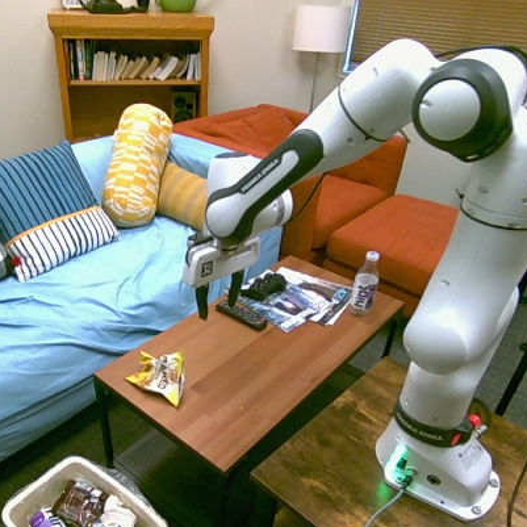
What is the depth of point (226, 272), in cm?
110.4
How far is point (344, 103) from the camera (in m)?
0.741
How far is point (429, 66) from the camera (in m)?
0.680
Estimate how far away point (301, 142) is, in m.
0.776
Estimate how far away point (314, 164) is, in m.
0.786
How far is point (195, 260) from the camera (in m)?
1.026
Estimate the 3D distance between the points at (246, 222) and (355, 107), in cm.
24.4
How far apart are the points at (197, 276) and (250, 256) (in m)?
0.158
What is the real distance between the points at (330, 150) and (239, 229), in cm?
19.5
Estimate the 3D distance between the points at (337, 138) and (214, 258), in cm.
37.0
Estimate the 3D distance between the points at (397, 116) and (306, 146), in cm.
12.8
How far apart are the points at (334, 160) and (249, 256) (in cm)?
37.6
